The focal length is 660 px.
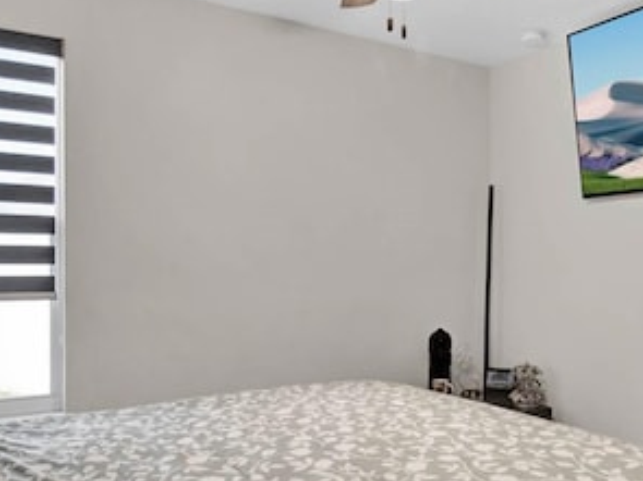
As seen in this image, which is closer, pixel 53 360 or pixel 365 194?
pixel 53 360

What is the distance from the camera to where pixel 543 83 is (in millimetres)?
3369

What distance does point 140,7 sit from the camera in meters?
2.97

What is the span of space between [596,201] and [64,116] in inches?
92.1

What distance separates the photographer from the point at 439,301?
3.57 metres

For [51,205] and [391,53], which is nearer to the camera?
[51,205]

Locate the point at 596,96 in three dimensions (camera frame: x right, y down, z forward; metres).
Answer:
(1.26, -0.66, 2.87)

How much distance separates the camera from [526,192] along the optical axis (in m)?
3.45

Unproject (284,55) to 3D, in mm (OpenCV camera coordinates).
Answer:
(-145, -858, 3223)

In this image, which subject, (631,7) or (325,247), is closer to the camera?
(631,7)

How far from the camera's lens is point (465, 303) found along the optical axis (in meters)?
3.64

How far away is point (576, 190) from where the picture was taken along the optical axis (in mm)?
3141

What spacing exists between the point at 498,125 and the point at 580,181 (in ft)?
2.40

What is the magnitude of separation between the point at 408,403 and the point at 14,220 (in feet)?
5.56

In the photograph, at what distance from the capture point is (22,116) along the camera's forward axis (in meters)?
2.82

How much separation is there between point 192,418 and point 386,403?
60cm

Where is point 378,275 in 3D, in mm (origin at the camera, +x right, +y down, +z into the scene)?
(311, 186, 3404)

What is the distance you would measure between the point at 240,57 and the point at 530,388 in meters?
2.12

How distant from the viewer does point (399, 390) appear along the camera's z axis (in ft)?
7.67

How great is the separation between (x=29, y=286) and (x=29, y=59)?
88cm

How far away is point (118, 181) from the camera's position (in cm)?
290
